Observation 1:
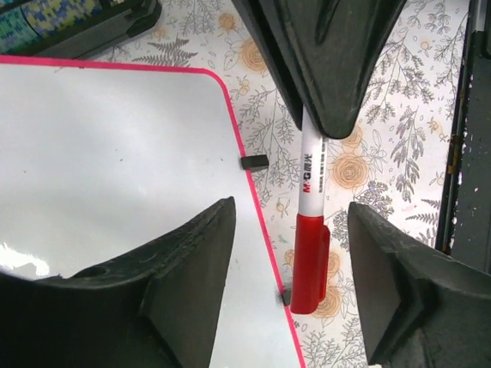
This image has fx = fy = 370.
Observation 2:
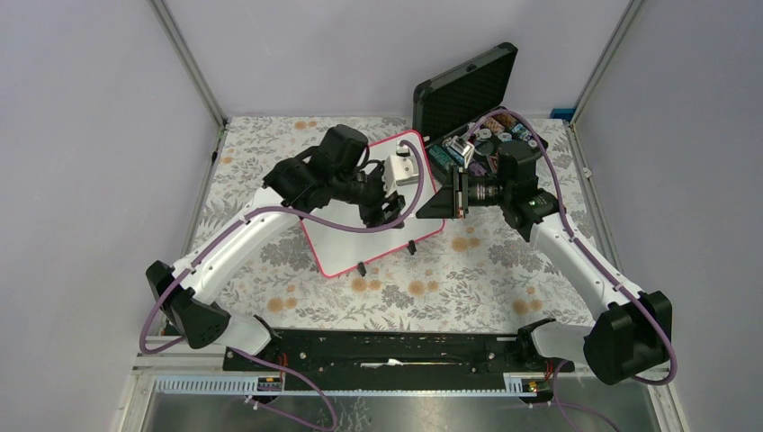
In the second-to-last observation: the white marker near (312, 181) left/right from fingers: Right 0.9 cm.
